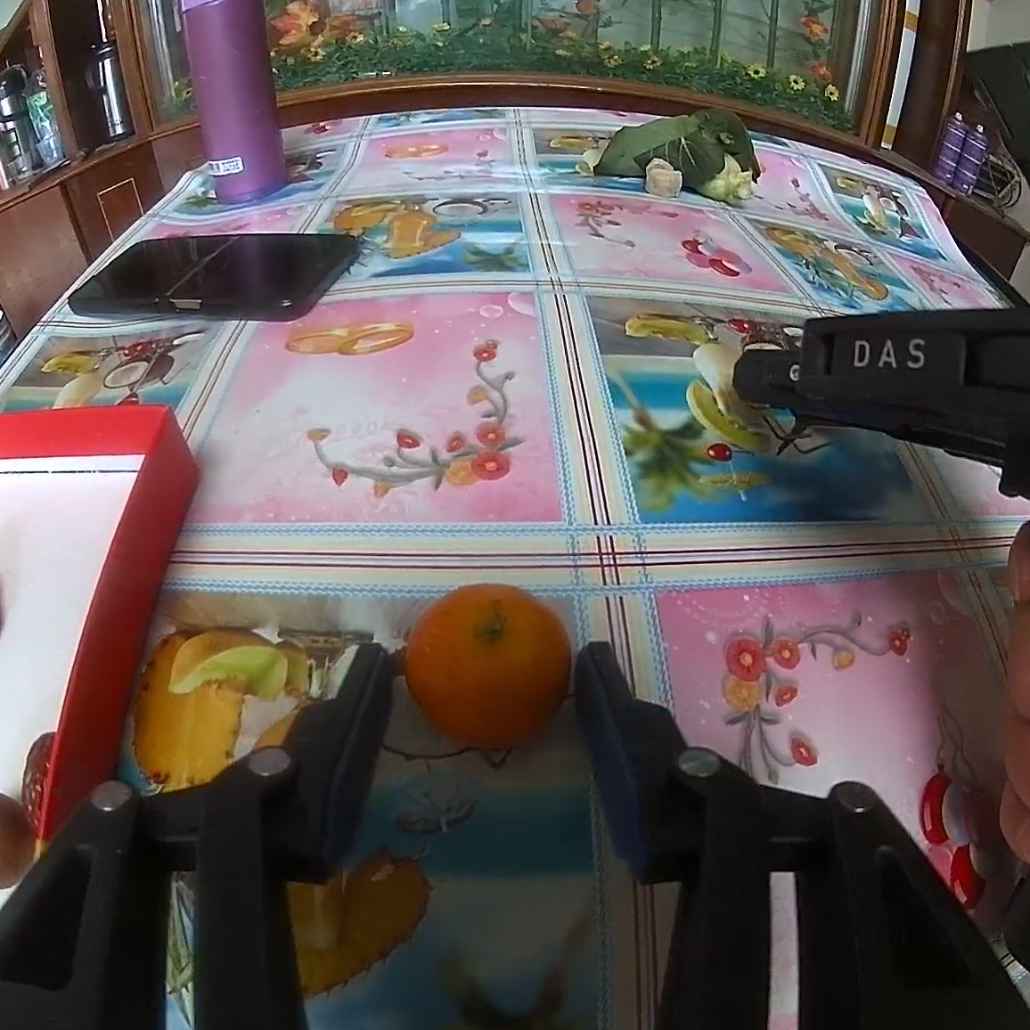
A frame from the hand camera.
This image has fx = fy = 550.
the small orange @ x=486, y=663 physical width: 3.6 cm
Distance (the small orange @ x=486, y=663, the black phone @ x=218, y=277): 24.1 cm
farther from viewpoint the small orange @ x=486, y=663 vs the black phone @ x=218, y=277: The black phone
